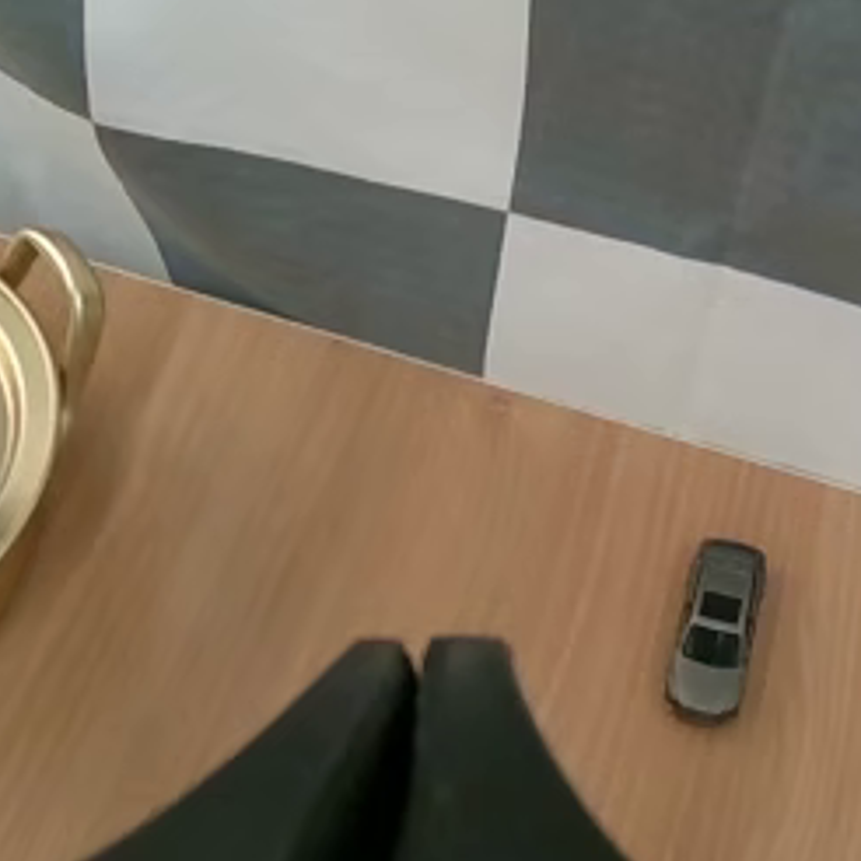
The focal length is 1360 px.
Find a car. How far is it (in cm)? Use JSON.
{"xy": [705, 677], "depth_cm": 45.9}
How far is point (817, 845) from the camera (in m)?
0.446
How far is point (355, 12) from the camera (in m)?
0.450
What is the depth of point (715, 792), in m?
0.454
